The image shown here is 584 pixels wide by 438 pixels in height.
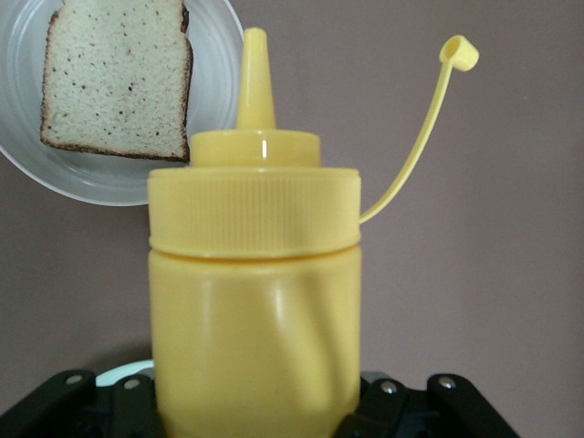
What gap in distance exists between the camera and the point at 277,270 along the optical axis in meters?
0.081

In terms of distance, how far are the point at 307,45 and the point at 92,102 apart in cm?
17.9

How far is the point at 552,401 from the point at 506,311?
12.5 centimetres

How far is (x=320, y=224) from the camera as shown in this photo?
83 mm

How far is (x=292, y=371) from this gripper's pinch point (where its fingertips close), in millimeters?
83

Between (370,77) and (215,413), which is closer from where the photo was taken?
(215,413)

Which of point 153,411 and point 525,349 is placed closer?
point 153,411

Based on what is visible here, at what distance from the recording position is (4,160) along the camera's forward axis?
27.2 cm

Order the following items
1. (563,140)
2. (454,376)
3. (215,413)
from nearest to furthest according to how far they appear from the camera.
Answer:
(215,413)
(454,376)
(563,140)

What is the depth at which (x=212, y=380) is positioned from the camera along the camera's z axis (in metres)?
0.085

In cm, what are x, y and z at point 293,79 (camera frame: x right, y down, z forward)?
(-0.1, -12.1, 30.4)

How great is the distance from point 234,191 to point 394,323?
31.0cm

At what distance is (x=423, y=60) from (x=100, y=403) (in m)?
0.346

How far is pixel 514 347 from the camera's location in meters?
0.373

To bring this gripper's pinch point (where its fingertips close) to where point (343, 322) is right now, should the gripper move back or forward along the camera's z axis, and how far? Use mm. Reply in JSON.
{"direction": "back", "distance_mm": 68}

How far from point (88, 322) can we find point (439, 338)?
1.077 ft

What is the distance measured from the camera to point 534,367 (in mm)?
380

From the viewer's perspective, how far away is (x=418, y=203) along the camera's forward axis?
13.24 inches

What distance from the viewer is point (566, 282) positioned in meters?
0.376

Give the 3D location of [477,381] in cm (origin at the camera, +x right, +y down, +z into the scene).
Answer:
(19.4, 17.0, 37.0)

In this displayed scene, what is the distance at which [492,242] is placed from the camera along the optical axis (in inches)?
13.97

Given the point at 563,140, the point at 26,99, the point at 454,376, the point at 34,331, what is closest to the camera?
the point at 454,376

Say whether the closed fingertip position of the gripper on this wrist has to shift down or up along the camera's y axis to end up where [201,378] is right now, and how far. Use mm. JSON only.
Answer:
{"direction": "up", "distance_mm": 21}

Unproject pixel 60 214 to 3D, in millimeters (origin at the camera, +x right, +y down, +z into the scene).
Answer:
(-189, -5, 283)

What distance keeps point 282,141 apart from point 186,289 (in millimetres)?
43

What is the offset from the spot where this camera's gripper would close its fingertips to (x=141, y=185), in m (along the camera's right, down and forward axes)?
(-0.110, -0.087, 0.114)
